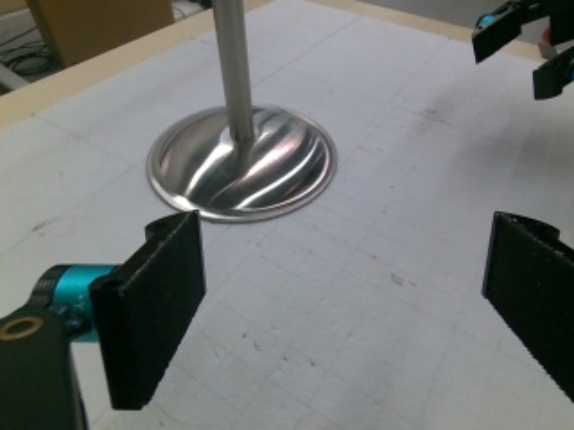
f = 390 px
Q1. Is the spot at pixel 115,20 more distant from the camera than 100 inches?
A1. Nope.

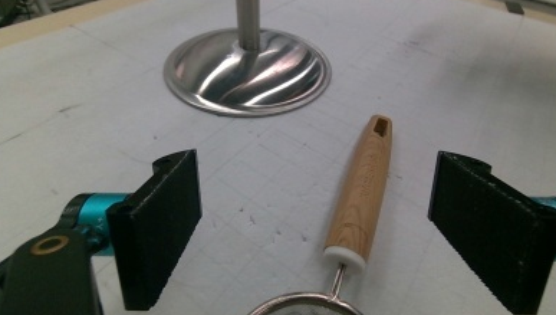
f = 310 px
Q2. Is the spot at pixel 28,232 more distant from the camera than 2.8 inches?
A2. Yep.

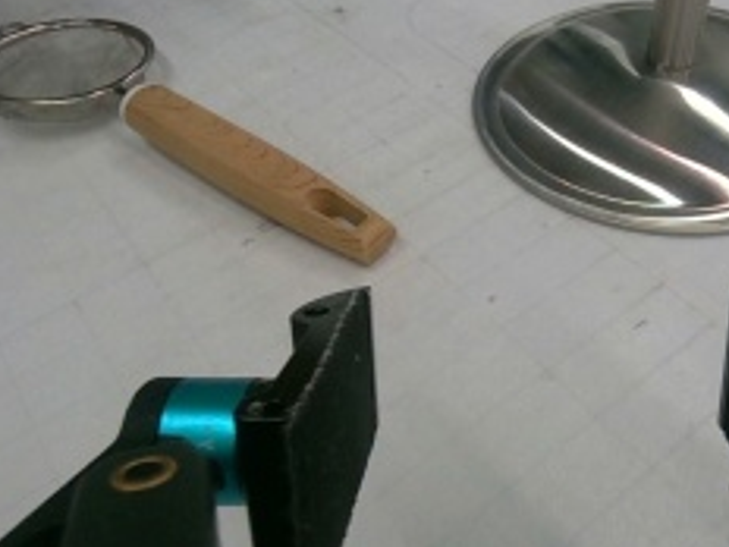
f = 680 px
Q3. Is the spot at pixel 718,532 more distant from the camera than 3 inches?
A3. Yep.

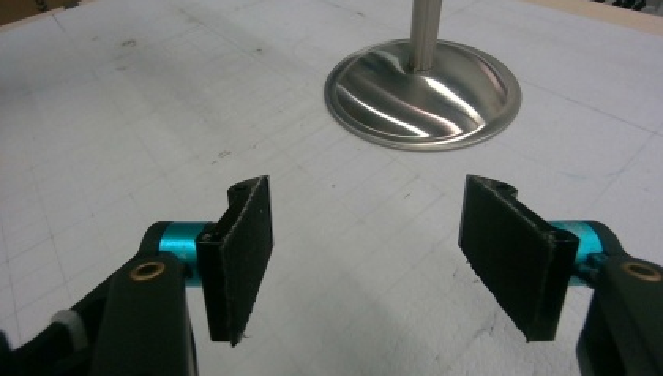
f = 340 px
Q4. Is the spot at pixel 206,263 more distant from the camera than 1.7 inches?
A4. Yep.

